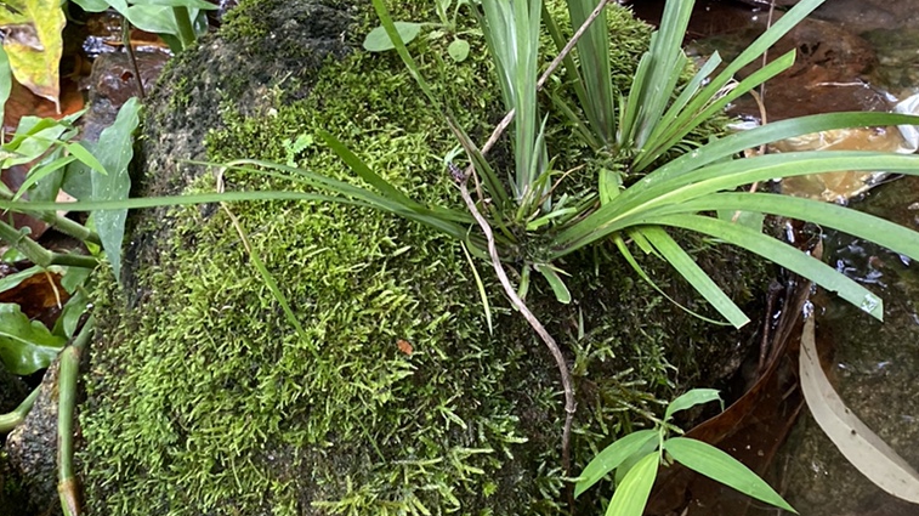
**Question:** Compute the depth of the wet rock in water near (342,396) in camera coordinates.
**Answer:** The camera is 38.6 centimetres from the wet rock in water near (342,396).

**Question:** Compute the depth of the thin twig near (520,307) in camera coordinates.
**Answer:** The camera is 38.8 centimetres from the thin twig near (520,307).

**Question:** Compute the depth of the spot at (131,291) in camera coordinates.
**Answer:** The camera is 42.4 centimetres from the spot at (131,291).

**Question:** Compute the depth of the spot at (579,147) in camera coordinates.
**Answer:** The camera is 43.2 centimetres from the spot at (579,147).

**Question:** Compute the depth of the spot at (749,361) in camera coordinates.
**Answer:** The camera is 45.5 centimetres from the spot at (749,361).

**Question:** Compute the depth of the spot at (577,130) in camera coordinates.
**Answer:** The camera is 43.4 centimetres from the spot at (577,130).

